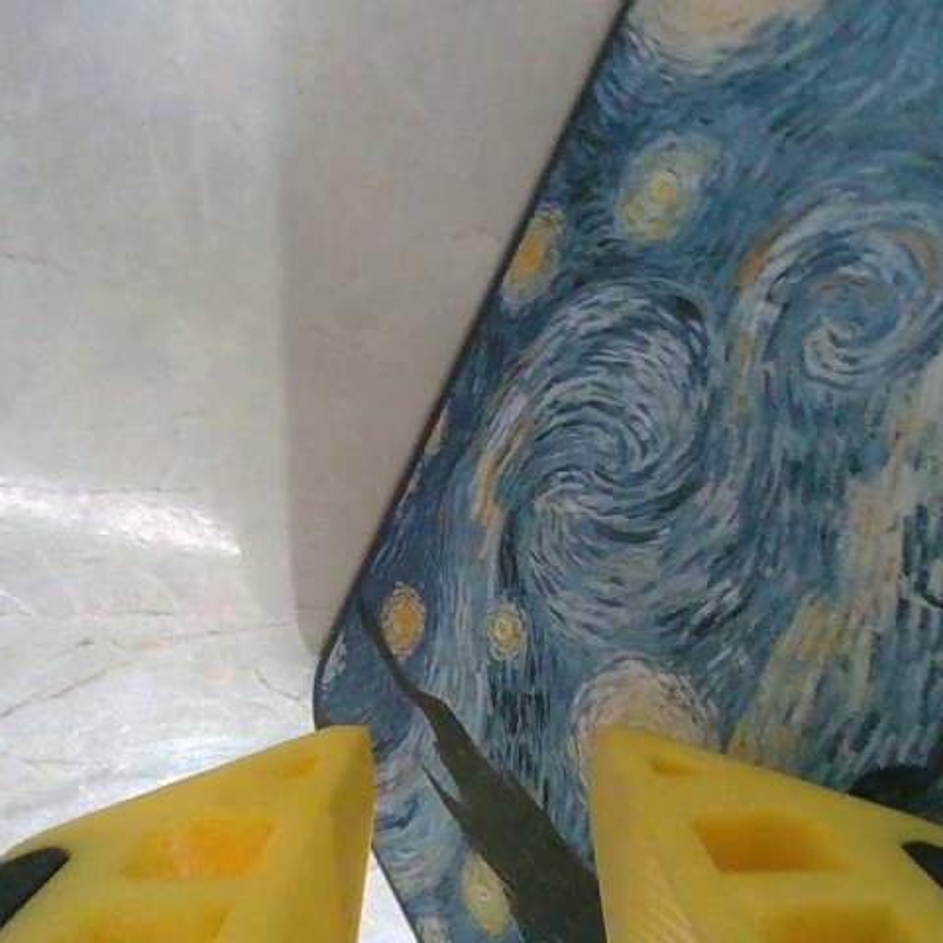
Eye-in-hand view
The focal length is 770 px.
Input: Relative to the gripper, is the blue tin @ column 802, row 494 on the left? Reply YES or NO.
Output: NO
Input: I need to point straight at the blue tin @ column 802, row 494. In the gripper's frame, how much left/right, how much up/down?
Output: right by 3.4 cm; up by 3.4 cm
